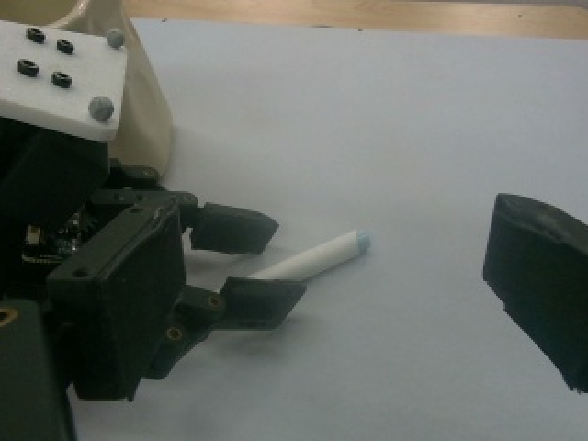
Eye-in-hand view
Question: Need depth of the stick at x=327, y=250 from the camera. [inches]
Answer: about 8 inches

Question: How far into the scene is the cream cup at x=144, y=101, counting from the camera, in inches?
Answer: about 9 inches

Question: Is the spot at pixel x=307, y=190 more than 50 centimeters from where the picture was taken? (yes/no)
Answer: no

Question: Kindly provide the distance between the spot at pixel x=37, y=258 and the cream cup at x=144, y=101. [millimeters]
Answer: about 136 millimeters

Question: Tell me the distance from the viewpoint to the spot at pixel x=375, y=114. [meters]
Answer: about 0.28 meters

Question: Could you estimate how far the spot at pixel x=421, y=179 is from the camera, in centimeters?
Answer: about 24 centimeters

